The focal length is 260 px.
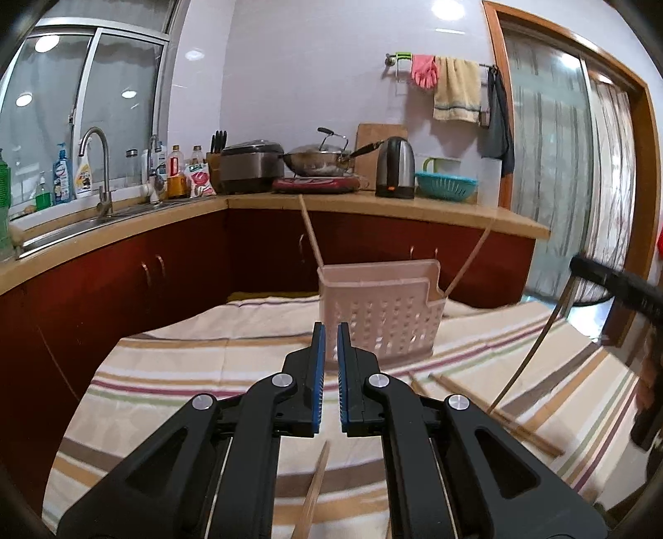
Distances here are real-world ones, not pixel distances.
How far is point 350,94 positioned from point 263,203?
80.7cm

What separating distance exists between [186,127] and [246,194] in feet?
2.494

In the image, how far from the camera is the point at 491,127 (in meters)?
0.872

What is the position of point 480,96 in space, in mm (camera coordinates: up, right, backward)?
(807, 697, -850)

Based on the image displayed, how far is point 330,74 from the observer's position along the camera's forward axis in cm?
110.1

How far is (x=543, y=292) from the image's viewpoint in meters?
1.269

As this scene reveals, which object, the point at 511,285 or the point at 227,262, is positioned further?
the point at 227,262

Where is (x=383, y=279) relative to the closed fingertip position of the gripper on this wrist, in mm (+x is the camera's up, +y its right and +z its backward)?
(18, 76, -236)

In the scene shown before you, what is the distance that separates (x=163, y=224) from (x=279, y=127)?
0.976m

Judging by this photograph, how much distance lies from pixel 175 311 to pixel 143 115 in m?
1.206

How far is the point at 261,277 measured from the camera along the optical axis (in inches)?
37.88

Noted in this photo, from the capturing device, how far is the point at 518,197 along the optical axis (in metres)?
1.171

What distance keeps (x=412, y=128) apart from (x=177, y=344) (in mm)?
1276

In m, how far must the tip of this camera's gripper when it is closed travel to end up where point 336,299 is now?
0.169

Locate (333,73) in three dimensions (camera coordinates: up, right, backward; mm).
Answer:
(1053, 7, -1096)

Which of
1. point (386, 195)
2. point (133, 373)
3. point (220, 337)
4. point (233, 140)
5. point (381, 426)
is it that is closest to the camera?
point (381, 426)

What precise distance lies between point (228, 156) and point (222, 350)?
0.883 metres

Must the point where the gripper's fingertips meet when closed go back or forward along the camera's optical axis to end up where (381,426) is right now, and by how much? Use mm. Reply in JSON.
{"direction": "back", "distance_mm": 69}

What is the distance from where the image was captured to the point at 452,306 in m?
0.561

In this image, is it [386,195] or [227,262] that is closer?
[386,195]

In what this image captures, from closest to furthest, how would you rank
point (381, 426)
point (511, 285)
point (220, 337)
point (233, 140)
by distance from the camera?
point (381, 426) < point (220, 337) < point (511, 285) < point (233, 140)

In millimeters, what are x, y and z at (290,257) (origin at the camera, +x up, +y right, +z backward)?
(37, -144, -888)

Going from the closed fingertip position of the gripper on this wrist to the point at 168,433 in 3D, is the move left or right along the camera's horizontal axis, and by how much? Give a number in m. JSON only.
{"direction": "left", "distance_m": 0.042}

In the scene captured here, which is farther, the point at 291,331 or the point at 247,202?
the point at 247,202

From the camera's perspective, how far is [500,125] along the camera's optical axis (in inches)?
33.24

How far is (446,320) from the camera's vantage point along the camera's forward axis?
464mm

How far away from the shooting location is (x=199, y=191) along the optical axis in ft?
3.283
